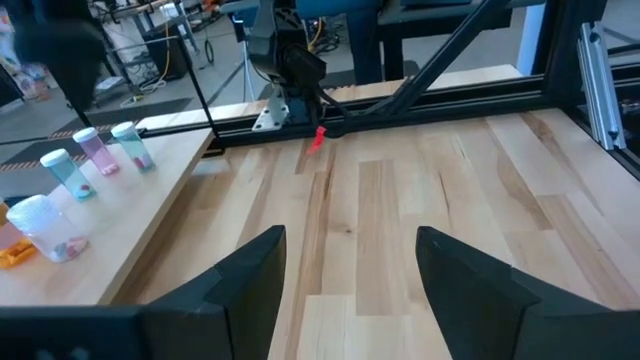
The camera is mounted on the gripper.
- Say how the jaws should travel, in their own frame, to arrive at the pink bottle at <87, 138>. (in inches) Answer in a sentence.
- It's 12.2 in to the left, 1.2 in down and 12.0 in forward in the gripper's frame.
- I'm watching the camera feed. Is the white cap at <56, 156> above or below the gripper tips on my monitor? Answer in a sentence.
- The white cap at <56, 156> appears above the gripper tips in the photo.
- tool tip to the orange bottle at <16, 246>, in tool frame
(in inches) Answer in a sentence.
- From the current fingertip position, the orange bottle at <16, 246> is reached by moving 12.4 in to the left, 4.4 in down and 7.1 in forward.
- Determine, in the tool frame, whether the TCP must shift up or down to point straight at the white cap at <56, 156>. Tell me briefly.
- You'd move down.
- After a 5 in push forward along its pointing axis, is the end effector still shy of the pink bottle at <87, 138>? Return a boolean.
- true
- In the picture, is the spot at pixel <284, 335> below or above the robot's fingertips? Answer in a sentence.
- In the picture, the spot at pixel <284, 335> is below the robot's fingertips.
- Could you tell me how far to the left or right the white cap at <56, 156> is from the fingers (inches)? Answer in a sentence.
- The lateral shift required before the jaws line up with the white cap at <56, 156> is 12.5 in to the left.
